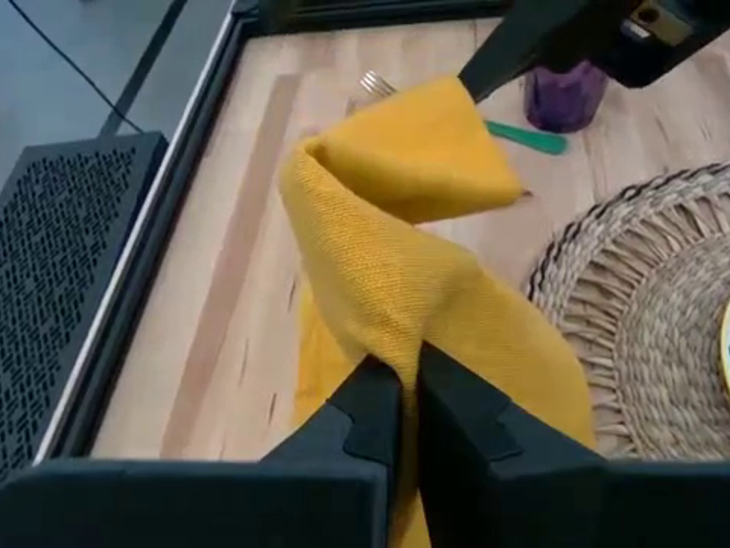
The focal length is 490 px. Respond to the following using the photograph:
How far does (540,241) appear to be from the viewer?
38.2 centimetres

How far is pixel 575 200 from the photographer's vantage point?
39.7cm

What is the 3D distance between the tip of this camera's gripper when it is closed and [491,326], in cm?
2.6

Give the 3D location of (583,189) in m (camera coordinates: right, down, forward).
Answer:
(0.177, -0.069, 0.402)

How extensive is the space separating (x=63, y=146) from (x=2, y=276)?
0.243 metres

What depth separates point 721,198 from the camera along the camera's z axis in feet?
1.237

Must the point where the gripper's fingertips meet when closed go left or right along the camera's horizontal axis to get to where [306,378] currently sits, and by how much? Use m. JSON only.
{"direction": "left", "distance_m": 0.050}

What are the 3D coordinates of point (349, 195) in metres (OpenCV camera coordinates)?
(-0.003, -0.015, 0.092)

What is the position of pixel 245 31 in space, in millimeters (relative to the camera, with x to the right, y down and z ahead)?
(-143, -290, 588)

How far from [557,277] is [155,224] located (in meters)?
0.336

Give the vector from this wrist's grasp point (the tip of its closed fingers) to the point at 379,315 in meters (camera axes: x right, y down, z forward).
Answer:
(-0.006, -0.013, -0.023)

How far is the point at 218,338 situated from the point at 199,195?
0.157m

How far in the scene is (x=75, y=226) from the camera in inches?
26.61

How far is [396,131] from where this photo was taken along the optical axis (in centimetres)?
11.2

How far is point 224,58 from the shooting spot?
0.557 metres

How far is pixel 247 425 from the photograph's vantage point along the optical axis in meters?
0.336

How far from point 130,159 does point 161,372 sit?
48.4 cm

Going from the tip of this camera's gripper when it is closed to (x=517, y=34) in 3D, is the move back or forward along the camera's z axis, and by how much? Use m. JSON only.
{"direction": "forward", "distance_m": 0.031}

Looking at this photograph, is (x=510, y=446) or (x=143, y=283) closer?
(x=510, y=446)

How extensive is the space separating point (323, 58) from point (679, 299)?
16.74 inches

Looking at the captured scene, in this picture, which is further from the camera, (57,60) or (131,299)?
(57,60)

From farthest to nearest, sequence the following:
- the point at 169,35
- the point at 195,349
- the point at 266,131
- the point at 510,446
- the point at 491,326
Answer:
the point at 169,35
the point at 266,131
the point at 195,349
the point at 491,326
the point at 510,446

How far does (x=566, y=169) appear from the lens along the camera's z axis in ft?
1.365

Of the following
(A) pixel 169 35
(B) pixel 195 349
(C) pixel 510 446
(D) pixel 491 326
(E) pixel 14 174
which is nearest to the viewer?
(C) pixel 510 446

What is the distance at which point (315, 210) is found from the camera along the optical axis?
0.092m

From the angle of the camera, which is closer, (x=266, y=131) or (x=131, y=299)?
(x=131, y=299)

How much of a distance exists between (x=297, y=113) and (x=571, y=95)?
0.851ft
